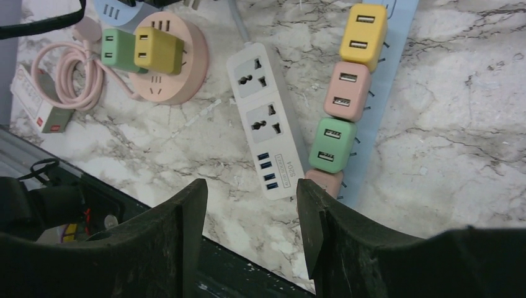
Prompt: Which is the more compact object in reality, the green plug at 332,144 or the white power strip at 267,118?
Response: The green plug

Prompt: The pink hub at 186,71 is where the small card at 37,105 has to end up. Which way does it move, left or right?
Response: Right

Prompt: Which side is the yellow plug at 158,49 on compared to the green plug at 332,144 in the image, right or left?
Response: Left

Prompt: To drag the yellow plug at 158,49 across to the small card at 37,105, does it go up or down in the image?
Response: Down

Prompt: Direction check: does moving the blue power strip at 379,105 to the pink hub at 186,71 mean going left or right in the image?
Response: Left

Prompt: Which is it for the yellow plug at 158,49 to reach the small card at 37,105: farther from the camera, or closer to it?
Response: Farther

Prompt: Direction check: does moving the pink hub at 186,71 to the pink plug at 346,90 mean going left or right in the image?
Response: Right

